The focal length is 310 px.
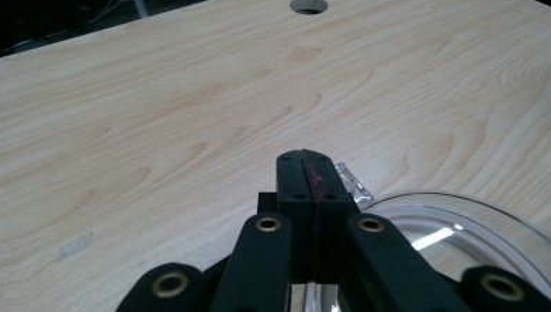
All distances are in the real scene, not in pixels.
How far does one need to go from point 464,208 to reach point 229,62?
0.252 m

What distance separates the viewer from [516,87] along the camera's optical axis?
29.4 centimetres

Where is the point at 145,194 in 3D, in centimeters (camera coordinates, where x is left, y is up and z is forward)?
(9.7, -2.9, 22.6)

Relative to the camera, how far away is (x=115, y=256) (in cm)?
19.8

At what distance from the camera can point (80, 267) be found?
19.3 centimetres

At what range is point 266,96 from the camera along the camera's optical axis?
0.290 metres

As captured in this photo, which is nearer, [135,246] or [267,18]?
[135,246]

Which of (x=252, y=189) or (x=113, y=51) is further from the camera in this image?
(x=113, y=51)

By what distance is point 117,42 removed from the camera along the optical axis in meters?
0.349

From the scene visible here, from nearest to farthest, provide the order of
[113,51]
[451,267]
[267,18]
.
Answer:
1. [451,267]
2. [113,51]
3. [267,18]

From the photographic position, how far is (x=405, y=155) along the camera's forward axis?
24.6 centimetres

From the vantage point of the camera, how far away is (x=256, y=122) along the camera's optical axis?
0.883 ft

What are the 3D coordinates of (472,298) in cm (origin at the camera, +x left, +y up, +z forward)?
(-3.6, -2.6, 5.5)

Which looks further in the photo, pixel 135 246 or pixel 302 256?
pixel 135 246

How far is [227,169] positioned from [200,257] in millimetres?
71

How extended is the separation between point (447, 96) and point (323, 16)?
180 mm

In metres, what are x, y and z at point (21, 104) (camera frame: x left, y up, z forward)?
(0.244, 0.049, 0.288)

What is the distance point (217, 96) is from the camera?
0.955 feet

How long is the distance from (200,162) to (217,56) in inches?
5.54

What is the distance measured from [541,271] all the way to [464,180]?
71mm

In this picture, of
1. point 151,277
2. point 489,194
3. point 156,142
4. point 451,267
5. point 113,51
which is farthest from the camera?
point 113,51

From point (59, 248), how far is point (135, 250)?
53mm

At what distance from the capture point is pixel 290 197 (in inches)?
3.35
